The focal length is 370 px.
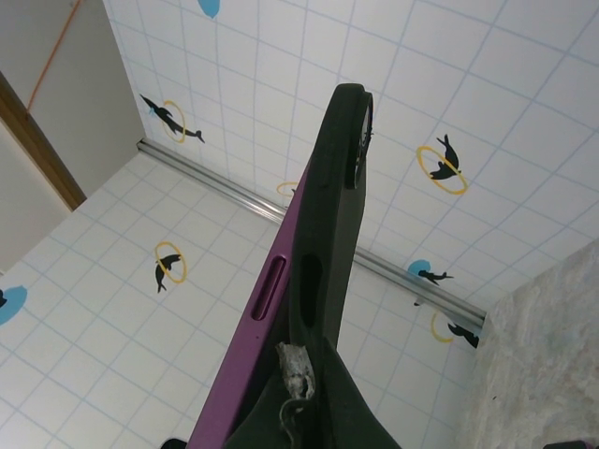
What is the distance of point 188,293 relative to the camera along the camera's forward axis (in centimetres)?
79.5

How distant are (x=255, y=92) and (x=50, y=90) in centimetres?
152.0

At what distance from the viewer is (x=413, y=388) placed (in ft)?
2.436

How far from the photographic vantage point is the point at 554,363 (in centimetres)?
47.4

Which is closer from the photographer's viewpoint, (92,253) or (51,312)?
(51,312)

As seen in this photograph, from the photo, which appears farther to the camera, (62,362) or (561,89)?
(62,362)

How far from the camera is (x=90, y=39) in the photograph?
1.694 m

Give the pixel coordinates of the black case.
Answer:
(335, 196)

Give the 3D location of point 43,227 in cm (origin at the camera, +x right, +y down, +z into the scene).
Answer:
(-147.9, 1.6, 206.5)

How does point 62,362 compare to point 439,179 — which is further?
point 62,362

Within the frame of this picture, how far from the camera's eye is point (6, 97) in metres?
1.532

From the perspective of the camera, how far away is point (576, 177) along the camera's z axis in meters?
0.489

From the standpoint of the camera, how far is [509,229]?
2.007 feet

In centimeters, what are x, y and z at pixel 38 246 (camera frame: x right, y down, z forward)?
(-59.0, 4.8, 80.9)

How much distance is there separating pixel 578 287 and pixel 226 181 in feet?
2.441

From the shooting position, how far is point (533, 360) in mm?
523

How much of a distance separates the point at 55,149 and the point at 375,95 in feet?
6.277

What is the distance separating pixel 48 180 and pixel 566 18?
2254 mm
